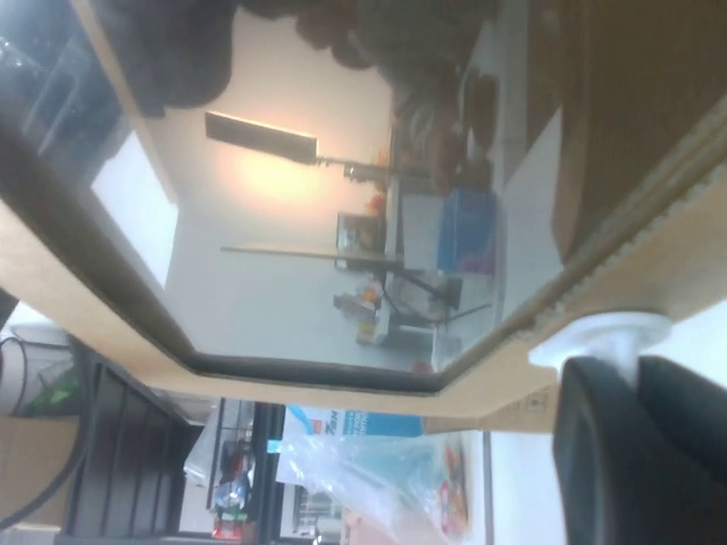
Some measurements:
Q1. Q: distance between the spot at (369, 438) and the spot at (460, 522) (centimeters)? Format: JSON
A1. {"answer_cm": 18.1}

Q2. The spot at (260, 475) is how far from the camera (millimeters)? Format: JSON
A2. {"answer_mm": 1840}

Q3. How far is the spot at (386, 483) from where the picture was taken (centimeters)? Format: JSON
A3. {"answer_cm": 106.1}

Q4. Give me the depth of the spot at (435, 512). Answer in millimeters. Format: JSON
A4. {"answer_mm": 1053}

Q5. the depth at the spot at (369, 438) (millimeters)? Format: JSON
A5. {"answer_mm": 1070}

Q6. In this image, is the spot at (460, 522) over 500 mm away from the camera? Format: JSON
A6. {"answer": true}

